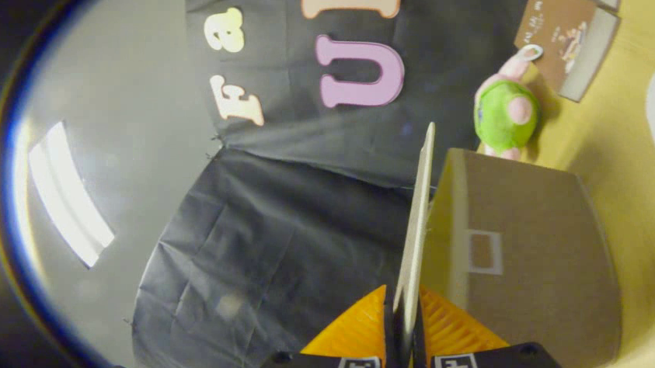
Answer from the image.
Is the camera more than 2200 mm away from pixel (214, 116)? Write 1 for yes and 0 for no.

0

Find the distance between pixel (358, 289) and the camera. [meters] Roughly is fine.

0.82 m

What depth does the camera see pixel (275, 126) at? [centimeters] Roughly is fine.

104 cm

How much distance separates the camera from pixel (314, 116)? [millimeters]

924 mm

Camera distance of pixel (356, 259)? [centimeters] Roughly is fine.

89 cm

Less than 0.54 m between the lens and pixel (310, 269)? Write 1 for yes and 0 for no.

0

